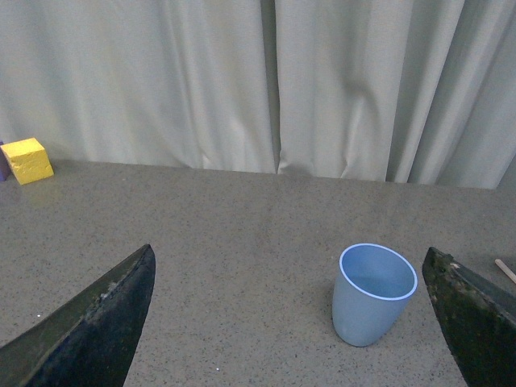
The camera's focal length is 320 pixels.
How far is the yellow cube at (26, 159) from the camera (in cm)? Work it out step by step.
Actual span ≈ 8.6 cm
Edges: (19, 140), (35, 180)
Span in pixels = √((35 - 19)² + (180 - 140)²) = 43 px
Depth = focal length × actual span / span in pixels = 320 × 8.6 / 43 = 64.0 cm
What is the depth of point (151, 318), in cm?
37.8
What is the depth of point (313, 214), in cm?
59.0
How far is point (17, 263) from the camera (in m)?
0.44
